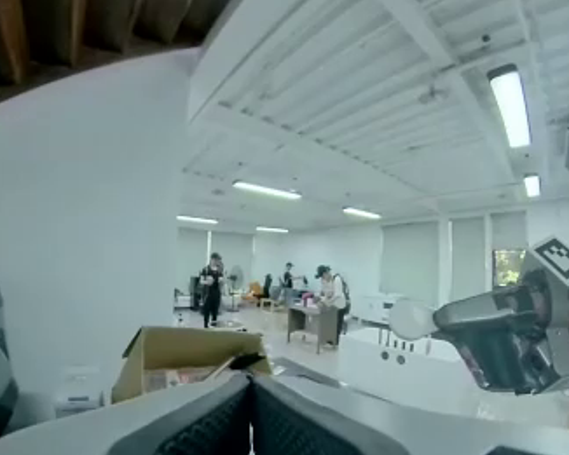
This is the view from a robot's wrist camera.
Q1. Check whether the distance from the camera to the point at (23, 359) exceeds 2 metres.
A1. No

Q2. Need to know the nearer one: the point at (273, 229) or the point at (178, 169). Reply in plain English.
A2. Closer: the point at (178, 169)

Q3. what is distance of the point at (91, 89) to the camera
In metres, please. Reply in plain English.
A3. The depth is 1.03 metres.

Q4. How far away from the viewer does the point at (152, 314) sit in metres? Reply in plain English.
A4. It's 1.23 metres away.

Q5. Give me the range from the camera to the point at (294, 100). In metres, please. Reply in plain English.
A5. Approximately 2.24 metres.

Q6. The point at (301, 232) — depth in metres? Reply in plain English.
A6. The point at (301, 232) sits about 5.58 metres away.

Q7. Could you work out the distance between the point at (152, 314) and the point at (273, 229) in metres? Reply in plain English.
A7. 4.47 metres

